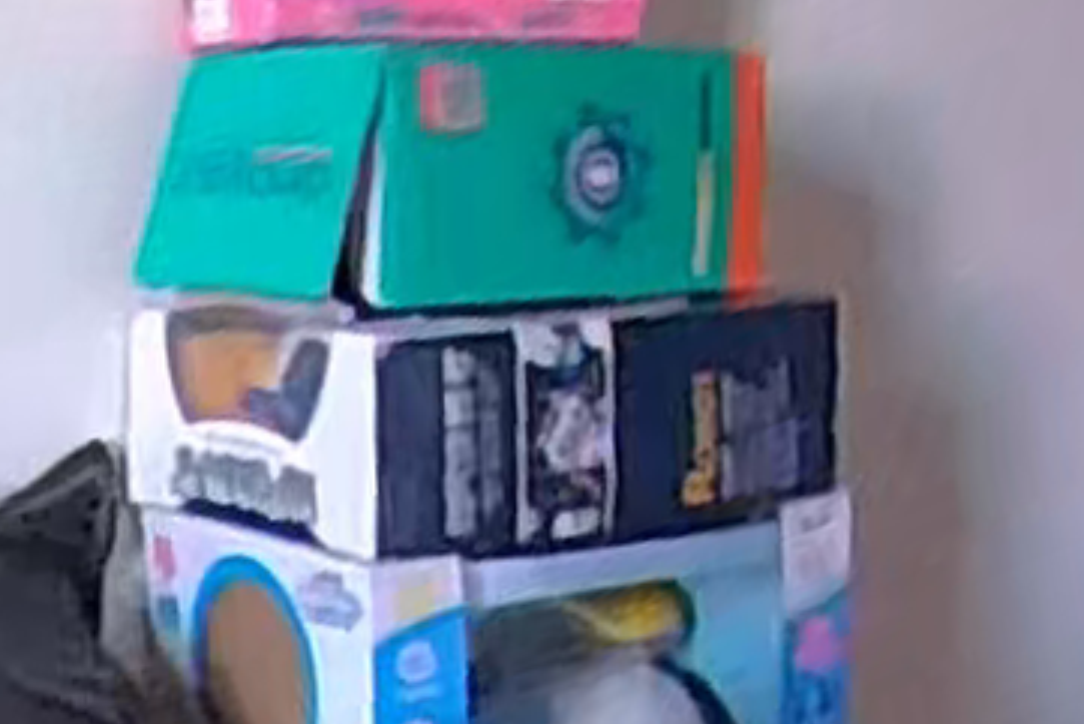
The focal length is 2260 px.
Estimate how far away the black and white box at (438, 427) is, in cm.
103.8
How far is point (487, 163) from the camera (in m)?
0.97
